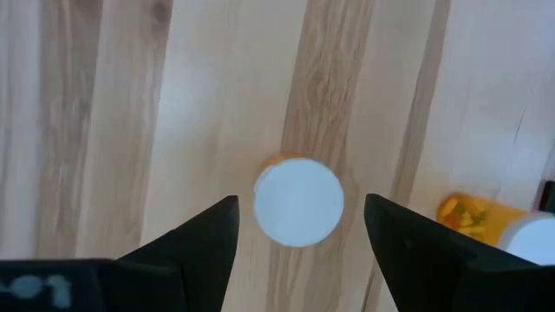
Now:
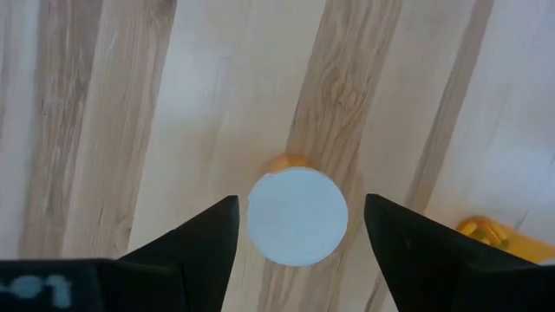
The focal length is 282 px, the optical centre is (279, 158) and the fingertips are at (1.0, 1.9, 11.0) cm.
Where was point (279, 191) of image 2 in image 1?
[283, 180]
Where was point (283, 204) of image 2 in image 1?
[287, 190]
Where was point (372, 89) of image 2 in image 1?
[353, 88]
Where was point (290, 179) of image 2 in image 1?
[291, 170]
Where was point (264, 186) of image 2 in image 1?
[268, 176]
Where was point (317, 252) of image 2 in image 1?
[318, 234]
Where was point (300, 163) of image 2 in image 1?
[297, 155]
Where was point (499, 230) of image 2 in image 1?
[478, 203]
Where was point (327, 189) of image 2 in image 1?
[323, 176]
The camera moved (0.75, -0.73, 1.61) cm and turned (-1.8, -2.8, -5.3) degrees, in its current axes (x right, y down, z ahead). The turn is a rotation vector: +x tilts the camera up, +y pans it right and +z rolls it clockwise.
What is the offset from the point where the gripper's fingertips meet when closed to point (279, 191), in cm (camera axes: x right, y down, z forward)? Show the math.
In image 1: (283, 180)
Lens distortion: small
Without the rotation = (283, 180) rotated by (1.8, 2.8, 5.3) degrees = (295, 172)
Disparity in y = 172 - 191 = -19 px
Pixels from centre = 172 - 158 = 14 px
Depth = (focal length × move down - pixels from centre × move ahead) / disparity = (282 × (-0.73) - 14 × 1.61) / (-19) = (-205.86 - 22.54) / (-19) = -228.4 / (-19) = 12.0 cm
Right of the camera = (x - centre x) × depth / focal length = (279 - 279) × 12.0 / 282 = 0.0 cm
Down from the camera = (y - centre y) × depth / focal length = (191 - 158) × 12.0 / 282 = 1.4 cm
Offset = (right, down, depth) - fingertips = (0.0, 1.4, 12.0) - (1.0, 1.9, 11.0) = (-1.0, -0.5, 1.0) cm
Between the fingers? maybe
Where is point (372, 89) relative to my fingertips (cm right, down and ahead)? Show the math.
In image 1: (353, 88)
Lens distortion: small
Without the rotation = (353, 88) rotated by (1.8, 2.8, 5.3) degrees = (375, 85)
Disparity in y = 85 - 89 = -4 px, too small to triangulate
Depth by eye ≈ 18.5 cm
Right of the camera = (x - centre x) × depth / focal length = (372 - 279) × 18.5 / 282 = 6.1 cm
Down from the camera = (y - centre y) × depth / focal length = (89 - 158) × 18.5 / 282 = -4.5 cm
Offset = (right, down, depth) - fingertips = (6.1, -4.5, 18.5) - (1.0, 1.9, 11.0) = (5.1, -6.4, 7.5) cm
Between the fingers? no
